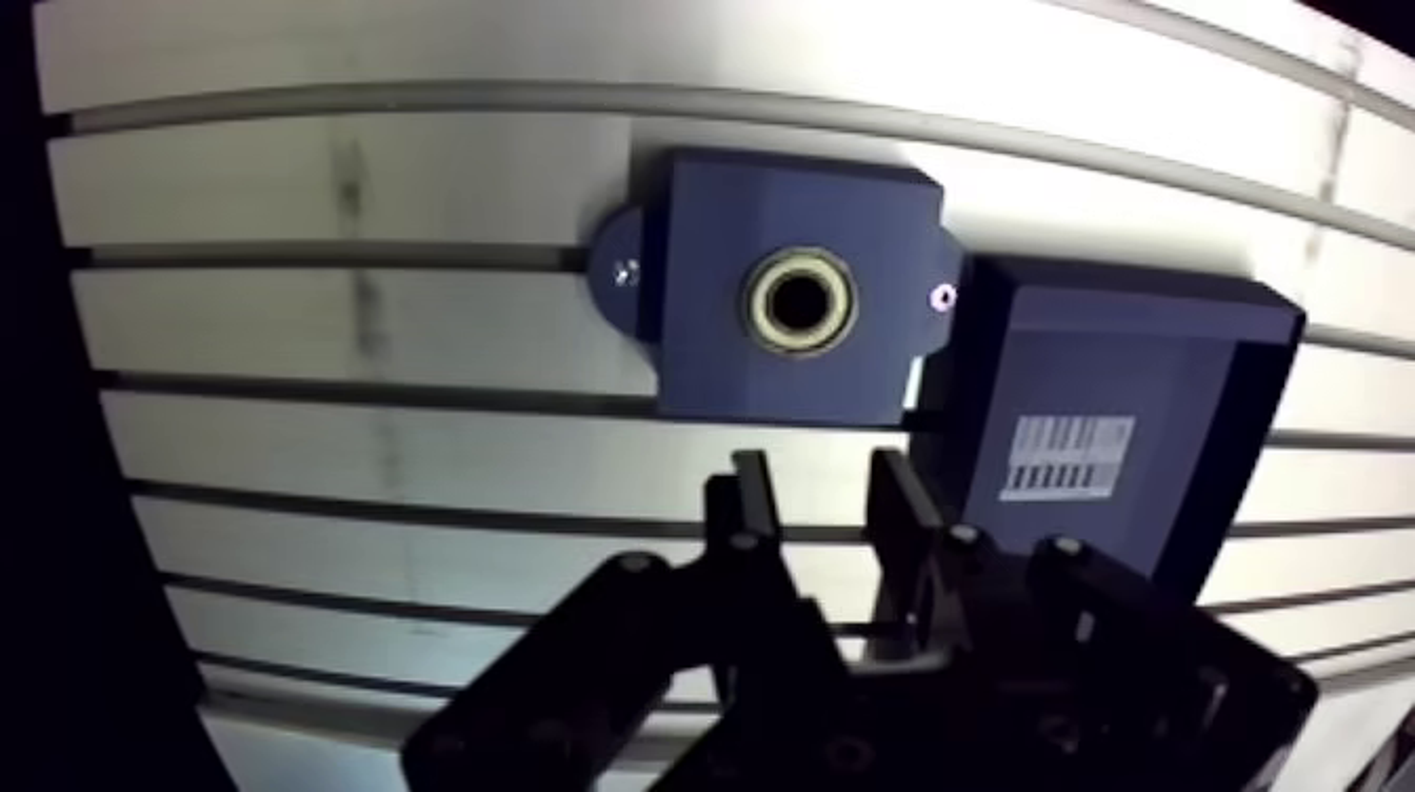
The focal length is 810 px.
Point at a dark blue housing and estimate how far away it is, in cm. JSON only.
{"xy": [716, 230], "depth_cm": 21.2}
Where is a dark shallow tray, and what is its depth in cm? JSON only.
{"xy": [1264, 401], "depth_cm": 24.1}
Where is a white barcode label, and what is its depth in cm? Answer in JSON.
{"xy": [1072, 453], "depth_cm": 27.1}
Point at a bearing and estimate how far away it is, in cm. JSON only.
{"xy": [801, 302], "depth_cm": 22.3}
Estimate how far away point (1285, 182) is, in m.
0.225
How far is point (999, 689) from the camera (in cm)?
9.1
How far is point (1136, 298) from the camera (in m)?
0.215
